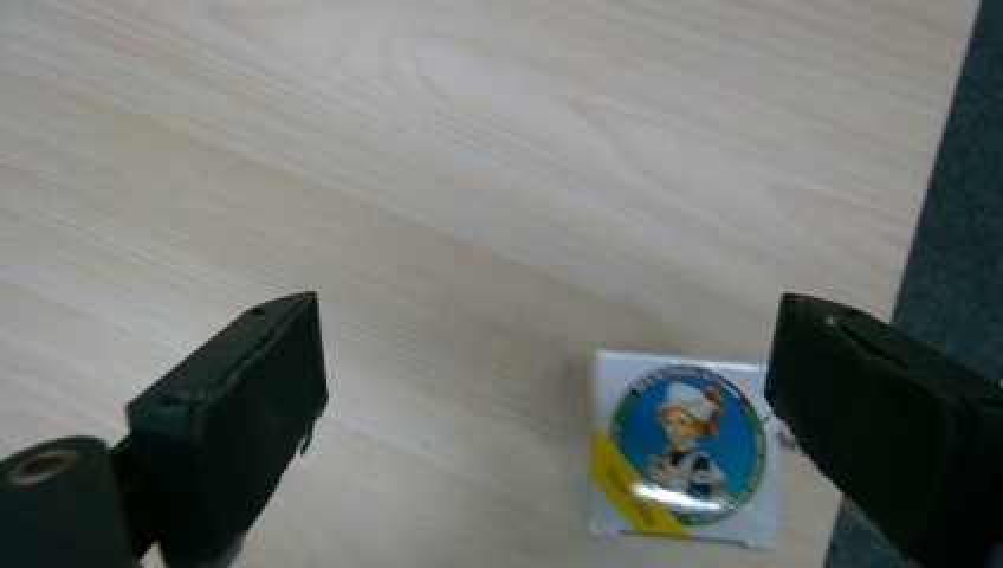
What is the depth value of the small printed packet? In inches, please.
4.8 inches
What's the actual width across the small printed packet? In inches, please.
1.8 inches
